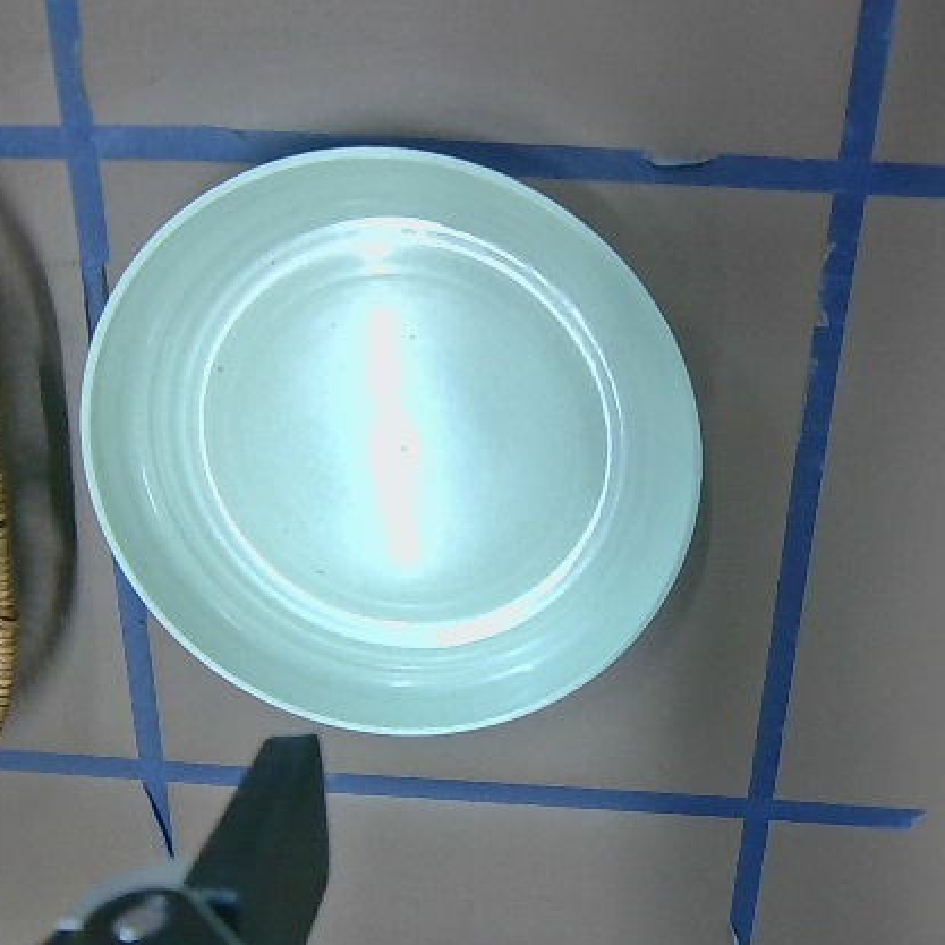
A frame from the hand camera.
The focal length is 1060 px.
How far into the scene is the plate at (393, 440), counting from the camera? Around 354 mm
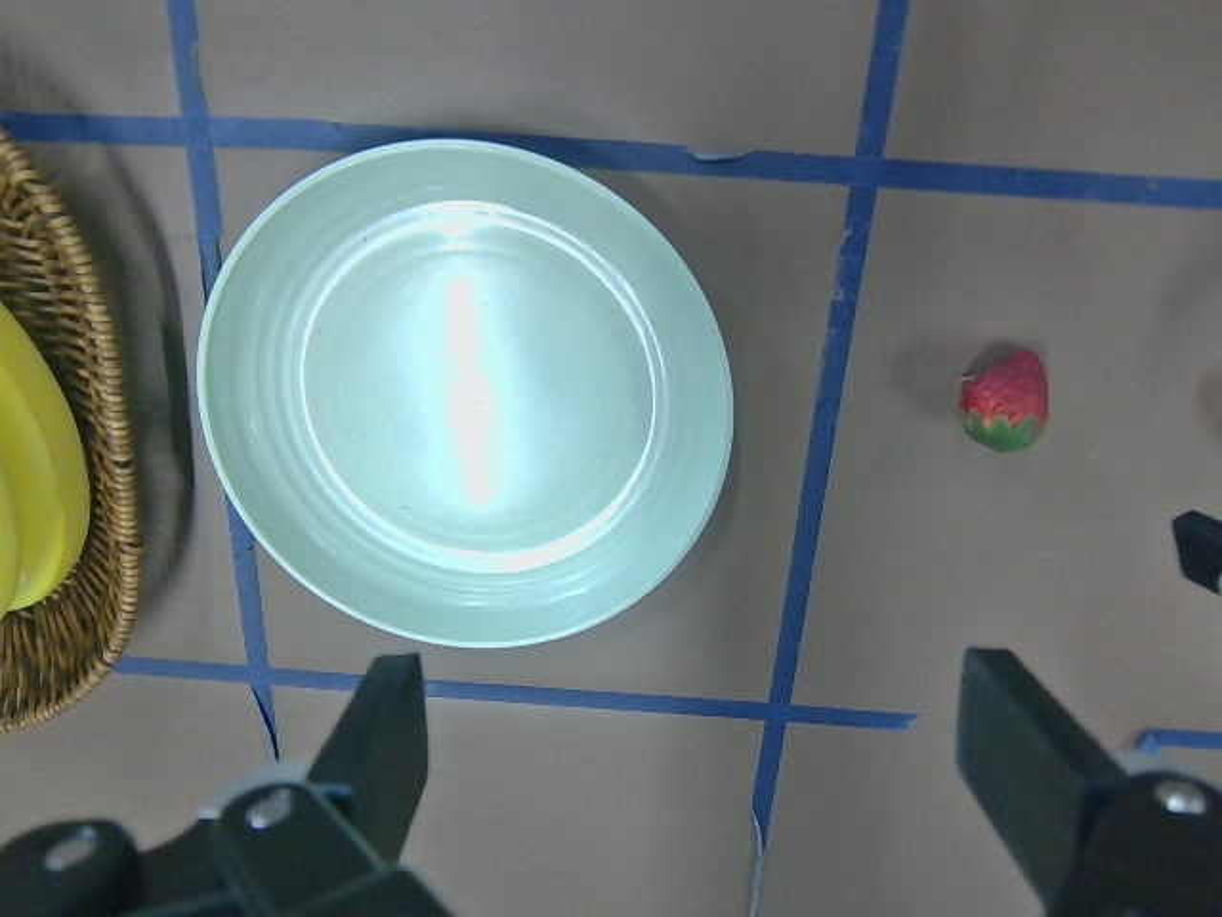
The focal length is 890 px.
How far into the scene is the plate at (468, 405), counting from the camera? Around 347 mm
